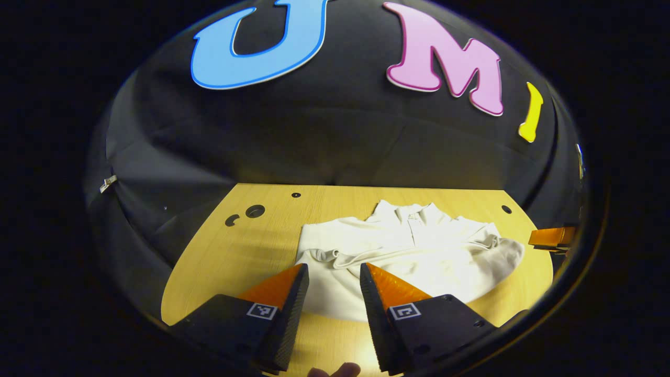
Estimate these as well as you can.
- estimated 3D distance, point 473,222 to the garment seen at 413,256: 22.9 centimetres
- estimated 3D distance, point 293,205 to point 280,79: 34.9 centimetres
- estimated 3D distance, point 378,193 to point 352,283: 31.6 centimetres
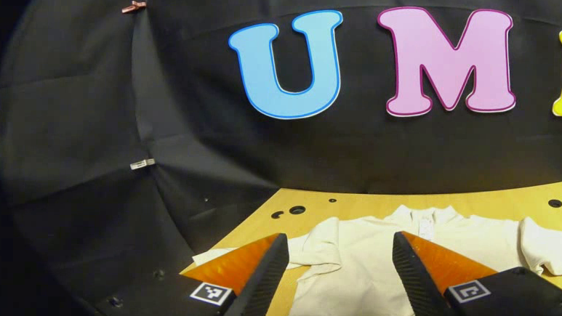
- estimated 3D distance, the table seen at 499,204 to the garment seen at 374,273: 45.6 centimetres
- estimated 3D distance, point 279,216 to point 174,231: 49.4 centimetres
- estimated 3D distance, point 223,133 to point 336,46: 52.3 centimetres
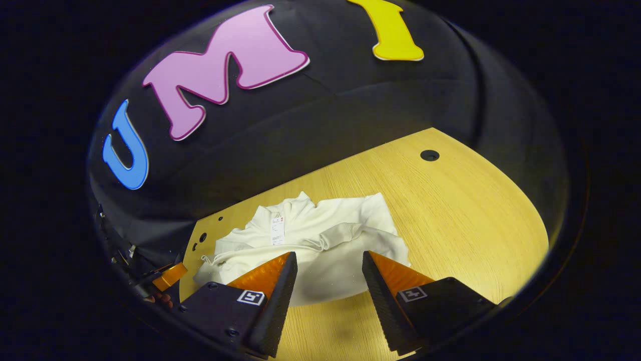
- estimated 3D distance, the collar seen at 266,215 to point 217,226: 28.3 centimetres
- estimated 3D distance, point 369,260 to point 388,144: 45.0 centimetres
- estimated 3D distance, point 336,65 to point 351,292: 48.8 centimetres
